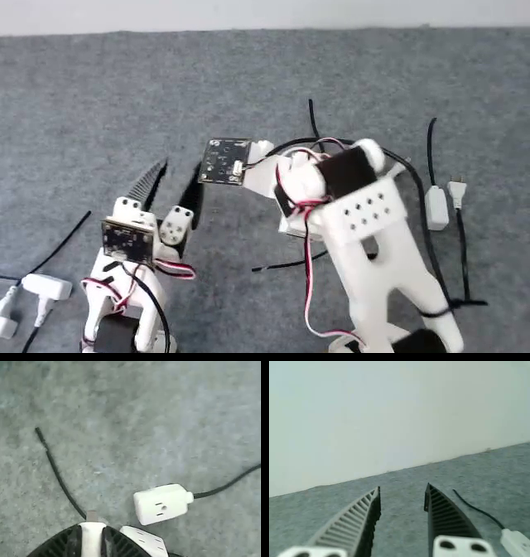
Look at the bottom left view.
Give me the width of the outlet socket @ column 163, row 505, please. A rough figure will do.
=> 35 mm
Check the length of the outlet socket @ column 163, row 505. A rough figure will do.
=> 63 mm
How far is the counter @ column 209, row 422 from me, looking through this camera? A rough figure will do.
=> 260 mm
